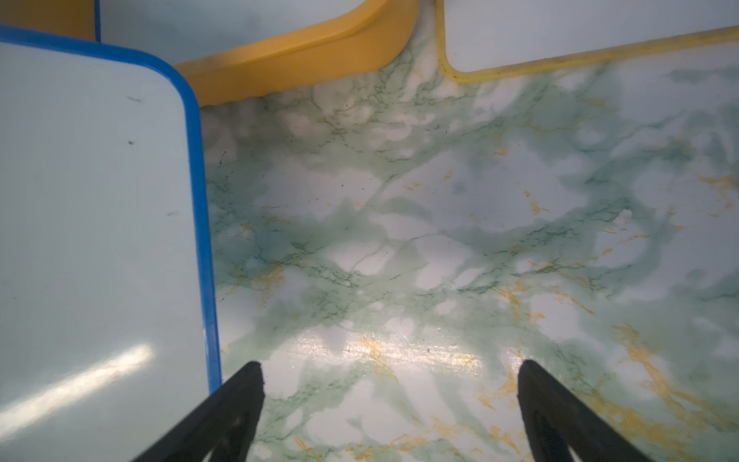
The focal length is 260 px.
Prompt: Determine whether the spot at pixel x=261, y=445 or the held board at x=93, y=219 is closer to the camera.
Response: Looks like the held board at x=93, y=219.

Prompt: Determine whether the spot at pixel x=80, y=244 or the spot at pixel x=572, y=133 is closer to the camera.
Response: Looks like the spot at pixel x=80, y=244.

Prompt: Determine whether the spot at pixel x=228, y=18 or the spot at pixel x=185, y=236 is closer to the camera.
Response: Looks like the spot at pixel x=185, y=236.

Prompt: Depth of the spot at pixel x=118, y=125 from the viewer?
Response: I'd say 0.117 m.

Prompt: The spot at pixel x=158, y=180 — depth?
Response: The camera is 0.121 m from the spot at pixel x=158, y=180.

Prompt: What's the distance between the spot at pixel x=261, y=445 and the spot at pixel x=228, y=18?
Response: Around 0.333 m, point to point.

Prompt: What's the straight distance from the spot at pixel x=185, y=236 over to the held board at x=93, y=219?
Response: They're about 0.033 m apart.

